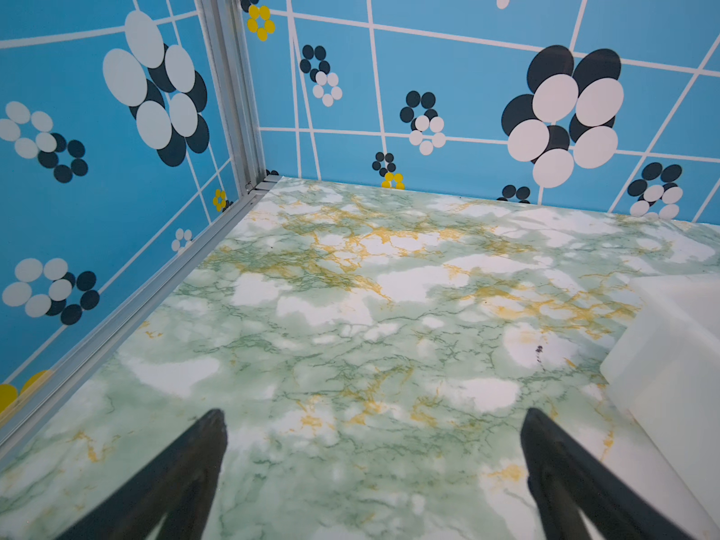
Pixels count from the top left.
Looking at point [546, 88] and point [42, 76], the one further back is point [546, 88].
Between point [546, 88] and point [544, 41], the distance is 54 mm.
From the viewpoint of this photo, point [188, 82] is 356 mm away.
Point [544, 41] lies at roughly 357 mm from the camera.
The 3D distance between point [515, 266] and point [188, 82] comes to 427 mm.
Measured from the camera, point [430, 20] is 360 mm away.
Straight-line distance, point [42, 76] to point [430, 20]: 387 mm.
